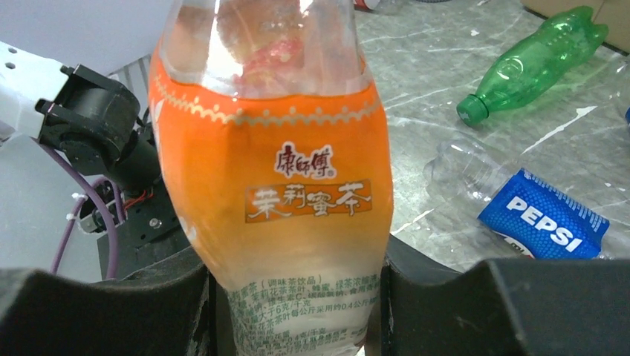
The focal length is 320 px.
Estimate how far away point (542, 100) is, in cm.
36.0
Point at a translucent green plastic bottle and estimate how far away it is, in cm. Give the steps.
Location: (561, 46)
Edge pixels: (513, 46), (547, 89)
Size in the image = √((547 − 513)² + (89 − 46)²) = 55 px
Actual size ≈ 5.6 cm
Distance from the camera = focal length × actual size / size in the image = 320 × 5.6 / 55 = 32.6 cm
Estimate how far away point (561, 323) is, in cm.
3.0
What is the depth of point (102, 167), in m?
0.33
